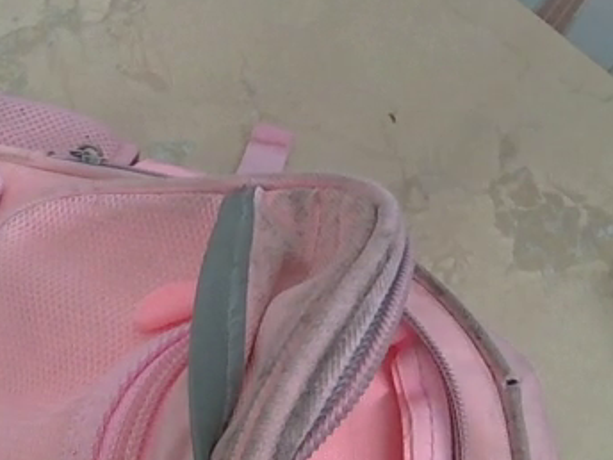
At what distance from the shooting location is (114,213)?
0.268 meters

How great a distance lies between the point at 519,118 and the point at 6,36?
366 mm

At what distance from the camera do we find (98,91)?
43.1 centimetres

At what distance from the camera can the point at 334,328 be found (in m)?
0.101

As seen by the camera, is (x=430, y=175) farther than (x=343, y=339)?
Yes

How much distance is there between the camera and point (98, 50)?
0.452 meters

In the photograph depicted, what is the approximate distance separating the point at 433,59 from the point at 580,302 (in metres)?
0.217

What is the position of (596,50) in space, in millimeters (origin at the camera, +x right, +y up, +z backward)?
(270, 166, -713)

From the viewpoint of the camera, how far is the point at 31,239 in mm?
253

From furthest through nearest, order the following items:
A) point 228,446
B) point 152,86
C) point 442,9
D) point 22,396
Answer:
point 442,9, point 152,86, point 22,396, point 228,446

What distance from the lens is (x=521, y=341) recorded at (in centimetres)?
42.4

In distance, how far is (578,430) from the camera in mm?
399

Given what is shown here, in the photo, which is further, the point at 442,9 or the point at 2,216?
the point at 442,9

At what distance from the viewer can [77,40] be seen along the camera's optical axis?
0.451 meters

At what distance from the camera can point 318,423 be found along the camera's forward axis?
0.319ft

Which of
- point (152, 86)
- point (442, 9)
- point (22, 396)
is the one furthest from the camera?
point (442, 9)

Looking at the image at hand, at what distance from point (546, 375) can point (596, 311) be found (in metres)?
0.069

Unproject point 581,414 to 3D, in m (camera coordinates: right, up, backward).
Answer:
(0.156, -0.105, -0.406)

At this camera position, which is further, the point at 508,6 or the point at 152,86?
the point at 508,6

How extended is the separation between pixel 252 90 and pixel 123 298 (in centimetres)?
25.5

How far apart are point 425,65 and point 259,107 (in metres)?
0.153

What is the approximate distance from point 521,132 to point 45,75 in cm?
33.6

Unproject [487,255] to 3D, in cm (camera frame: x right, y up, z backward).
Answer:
(11.3, -1.7, -45.6)
